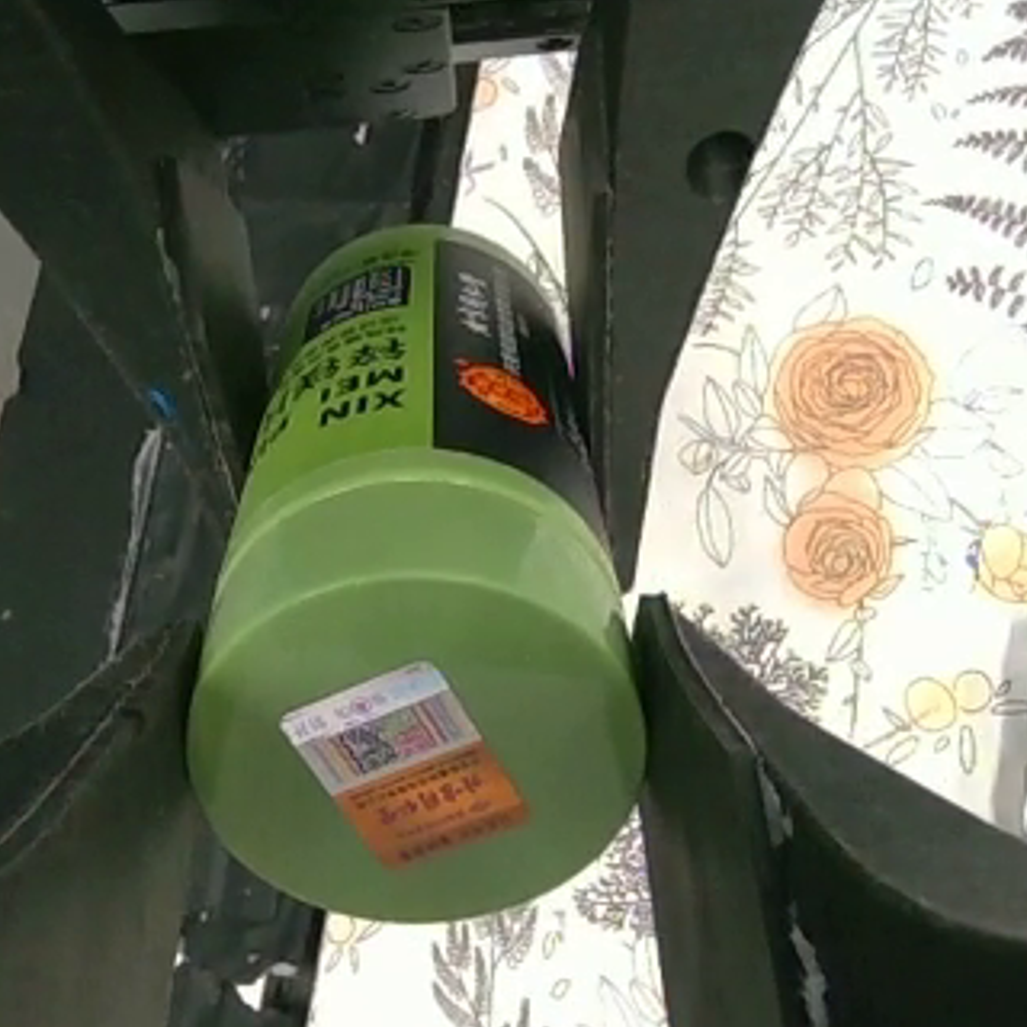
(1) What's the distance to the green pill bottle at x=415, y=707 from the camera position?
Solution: 130 millimetres
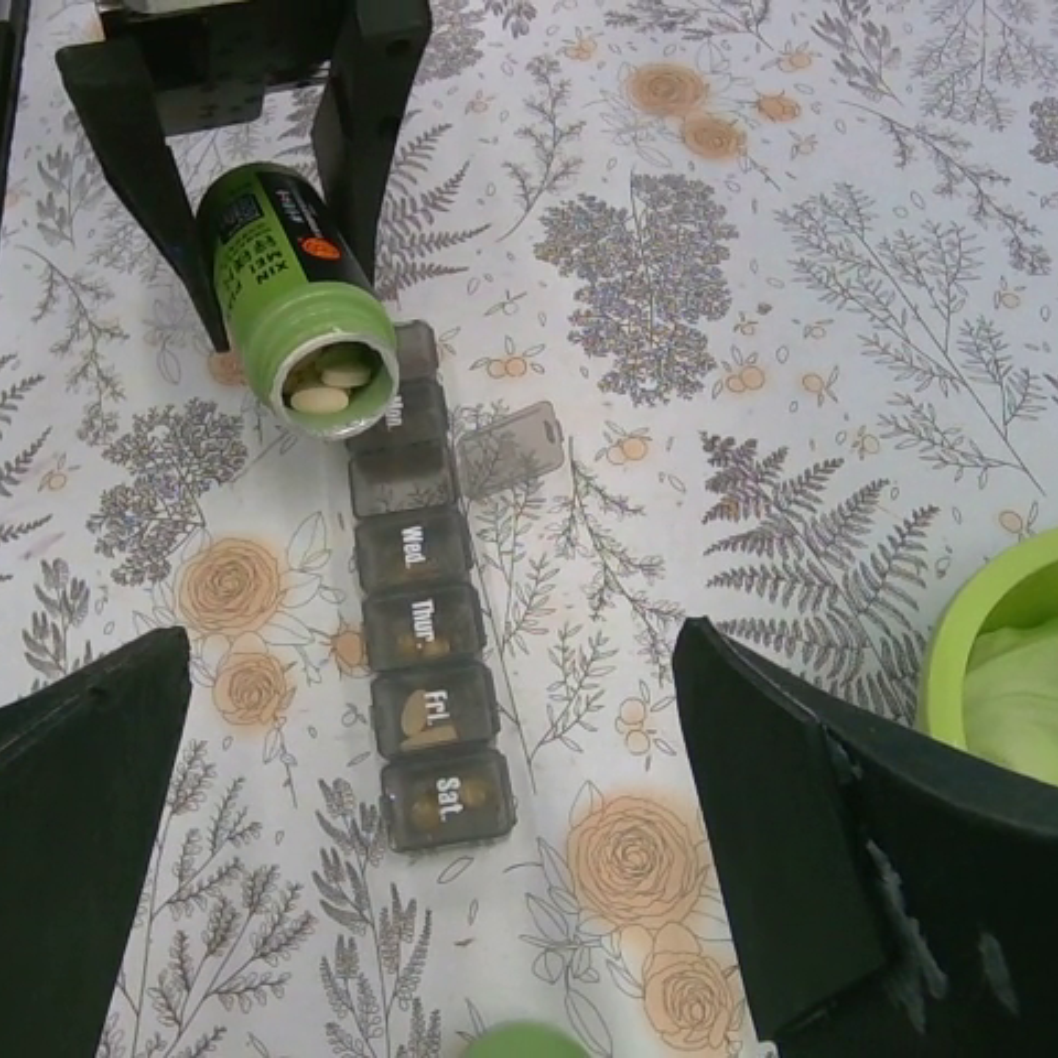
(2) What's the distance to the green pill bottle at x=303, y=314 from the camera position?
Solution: 255 millimetres
